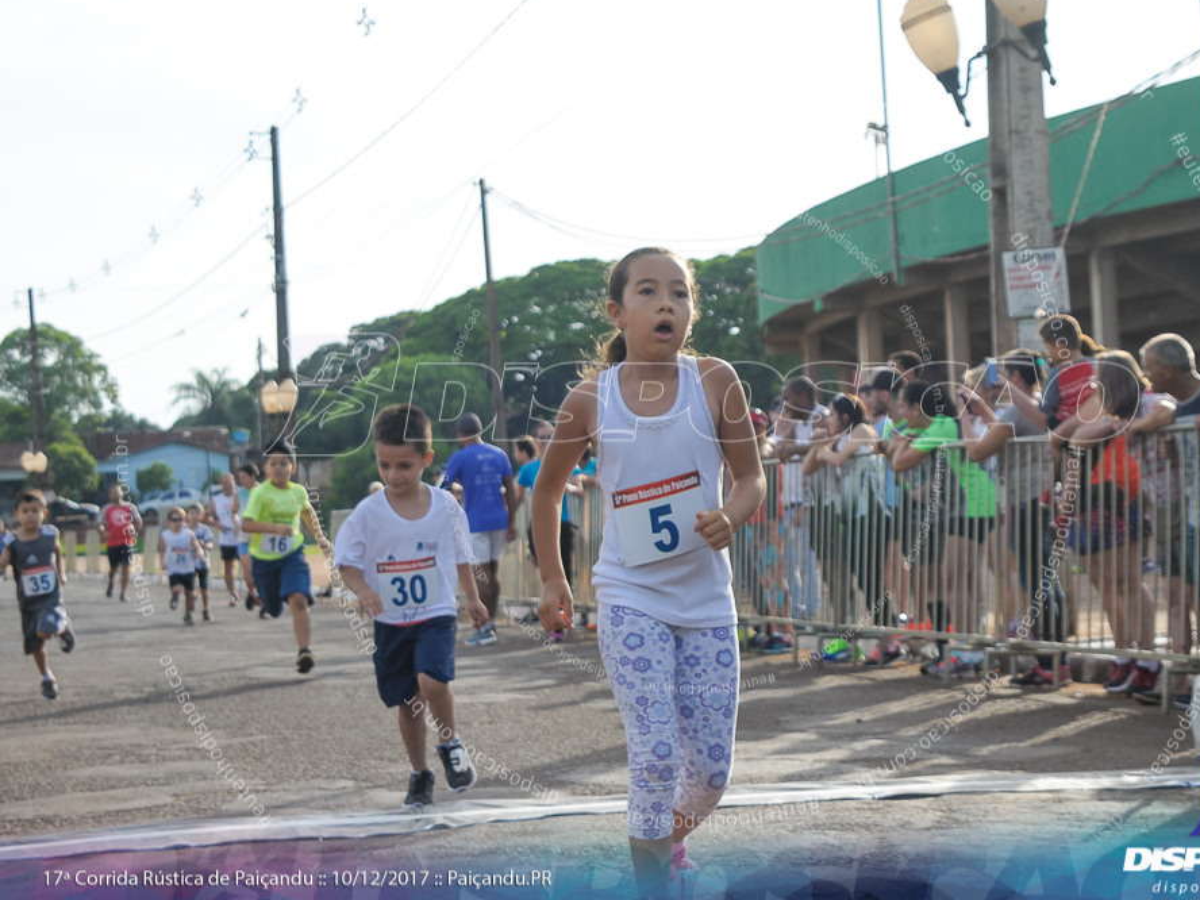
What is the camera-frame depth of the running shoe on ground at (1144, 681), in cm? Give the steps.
Opposite edges: (1144, 660), (1144, 702)
Real size across the view ~ 22.6 cm
Size in the image = 702 - 660 = 42 px
Focal length ~ 1450 px
Distance = focal length * real size / size in the image = 1450 * 22.6 / 42 = 780.2 cm
